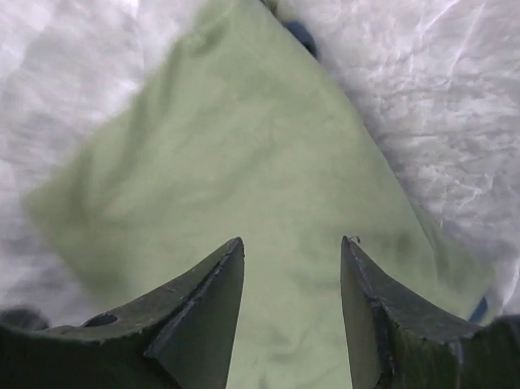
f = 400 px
(1) Euclidean distance, fingertips → the green cloth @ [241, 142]?
Solution: About 10.5 centimetres.
